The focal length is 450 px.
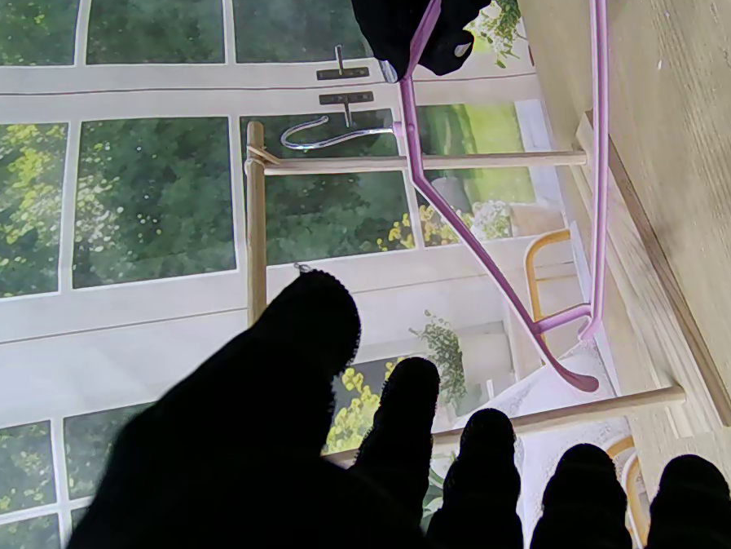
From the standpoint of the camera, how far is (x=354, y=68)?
0.66m

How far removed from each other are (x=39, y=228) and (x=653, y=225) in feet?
2.18

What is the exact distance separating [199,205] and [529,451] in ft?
1.72

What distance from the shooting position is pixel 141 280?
1.914ft

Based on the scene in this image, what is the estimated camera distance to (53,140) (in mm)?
616

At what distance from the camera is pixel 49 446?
0.54 m

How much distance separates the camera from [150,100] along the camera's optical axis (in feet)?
2.10

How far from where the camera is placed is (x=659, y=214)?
0.32 metres

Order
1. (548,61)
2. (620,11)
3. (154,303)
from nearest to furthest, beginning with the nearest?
(620,11) → (548,61) → (154,303)

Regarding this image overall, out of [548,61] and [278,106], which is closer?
[548,61]

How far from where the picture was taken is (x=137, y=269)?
58.5 centimetres

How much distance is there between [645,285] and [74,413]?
0.60 meters

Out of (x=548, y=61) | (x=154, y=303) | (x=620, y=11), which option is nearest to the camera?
(x=620, y=11)

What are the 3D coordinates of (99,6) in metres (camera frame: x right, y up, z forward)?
(-0.362, 0.369, 0.670)

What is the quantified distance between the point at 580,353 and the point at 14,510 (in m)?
0.63

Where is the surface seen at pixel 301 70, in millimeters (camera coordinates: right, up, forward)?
(-88, 294, 661)

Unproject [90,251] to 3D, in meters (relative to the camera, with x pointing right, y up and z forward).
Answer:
(-0.323, 0.027, 0.586)

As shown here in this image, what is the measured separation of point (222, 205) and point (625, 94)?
484 millimetres

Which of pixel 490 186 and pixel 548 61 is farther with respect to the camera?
pixel 490 186

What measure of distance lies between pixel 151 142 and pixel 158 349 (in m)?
0.27

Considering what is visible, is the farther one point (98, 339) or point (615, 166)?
point (98, 339)

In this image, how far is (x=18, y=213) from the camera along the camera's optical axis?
591 millimetres

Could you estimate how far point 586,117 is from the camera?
403 mm
